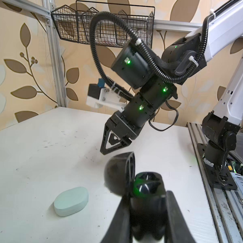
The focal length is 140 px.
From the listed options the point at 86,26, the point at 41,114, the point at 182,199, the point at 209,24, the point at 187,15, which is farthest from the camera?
the point at 41,114

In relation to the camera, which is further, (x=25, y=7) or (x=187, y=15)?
(x=25, y=7)

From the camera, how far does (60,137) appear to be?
21.23 inches

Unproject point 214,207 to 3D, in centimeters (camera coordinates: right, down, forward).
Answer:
(21.0, 18.1, 26.8)

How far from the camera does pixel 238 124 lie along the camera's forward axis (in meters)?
0.29

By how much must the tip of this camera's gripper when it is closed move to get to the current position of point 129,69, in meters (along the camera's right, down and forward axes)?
(-0.003, -0.135, 0.142)

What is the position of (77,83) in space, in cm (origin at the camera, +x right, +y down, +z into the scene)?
(-23.6, -19.9, 82.5)

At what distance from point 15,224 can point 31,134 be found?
33.1 cm

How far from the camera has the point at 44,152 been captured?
0.47 metres

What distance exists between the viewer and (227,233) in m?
0.23

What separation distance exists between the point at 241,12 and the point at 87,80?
0.71 metres

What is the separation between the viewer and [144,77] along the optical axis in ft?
0.79

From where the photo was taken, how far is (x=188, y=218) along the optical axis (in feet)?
0.84

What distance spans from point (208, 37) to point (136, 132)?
0.712 feet

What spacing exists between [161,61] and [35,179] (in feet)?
1.25

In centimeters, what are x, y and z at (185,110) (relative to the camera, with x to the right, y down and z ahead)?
(34.0, -5.5, 65.9)

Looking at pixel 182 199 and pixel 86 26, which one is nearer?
pixel 182 199

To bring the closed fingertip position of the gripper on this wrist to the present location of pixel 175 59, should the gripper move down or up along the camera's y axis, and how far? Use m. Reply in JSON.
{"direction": "up", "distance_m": 0.158}

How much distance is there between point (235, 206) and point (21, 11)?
0.94 m

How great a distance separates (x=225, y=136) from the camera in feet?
0.97

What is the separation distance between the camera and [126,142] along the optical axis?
11.33 inches

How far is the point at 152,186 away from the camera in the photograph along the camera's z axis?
77 millimetres

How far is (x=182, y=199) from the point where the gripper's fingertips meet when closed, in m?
0.26

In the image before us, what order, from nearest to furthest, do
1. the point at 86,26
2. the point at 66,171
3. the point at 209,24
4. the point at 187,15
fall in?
1. the point at 209,24
2. the point at 66,171
3. the point at 187,15
4. the point at 86,26

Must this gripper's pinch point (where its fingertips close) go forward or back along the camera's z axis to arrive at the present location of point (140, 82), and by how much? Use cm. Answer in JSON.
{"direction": "forward", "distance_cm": 15.3}

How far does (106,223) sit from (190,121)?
596 mm

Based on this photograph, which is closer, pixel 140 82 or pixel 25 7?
pixel 140 82
